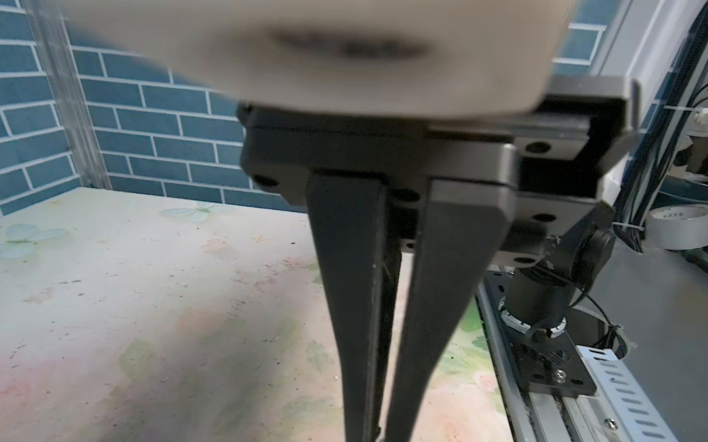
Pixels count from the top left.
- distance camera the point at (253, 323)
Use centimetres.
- Its depth is about 36.4 centimetres.
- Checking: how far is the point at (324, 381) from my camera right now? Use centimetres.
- About 29.9 centimetres.
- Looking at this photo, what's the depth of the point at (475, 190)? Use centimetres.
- That's 7.0 centimetres.
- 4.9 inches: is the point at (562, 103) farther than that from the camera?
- no
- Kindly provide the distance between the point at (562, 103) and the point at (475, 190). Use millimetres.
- ~23 millimetres
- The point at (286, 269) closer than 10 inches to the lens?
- no
